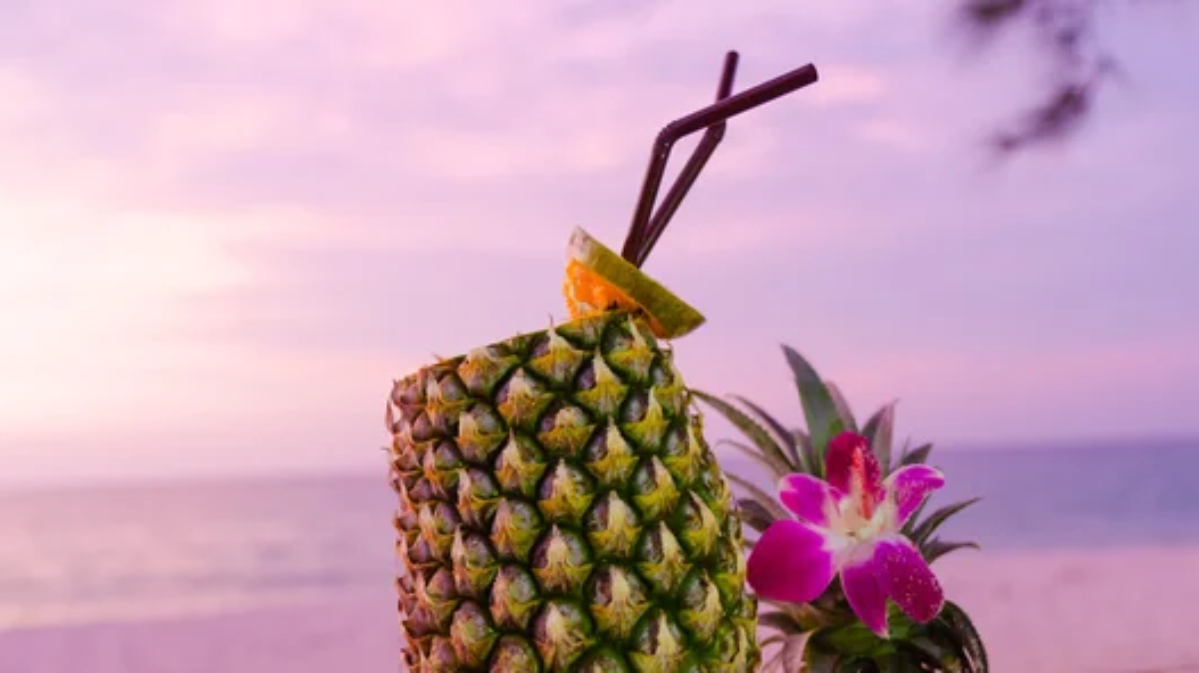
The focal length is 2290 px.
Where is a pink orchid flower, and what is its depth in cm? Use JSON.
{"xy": [849, 537], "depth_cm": 79.4}
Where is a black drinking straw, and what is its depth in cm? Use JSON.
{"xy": [701, 153], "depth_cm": 78.1}
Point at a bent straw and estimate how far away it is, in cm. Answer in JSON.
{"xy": [690, 167], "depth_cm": 77.9}
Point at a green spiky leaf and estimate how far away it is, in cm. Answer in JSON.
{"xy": [815, 403], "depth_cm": 82.8}
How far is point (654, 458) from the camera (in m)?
0.73
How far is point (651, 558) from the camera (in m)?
0.72
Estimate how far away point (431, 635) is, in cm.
74.9
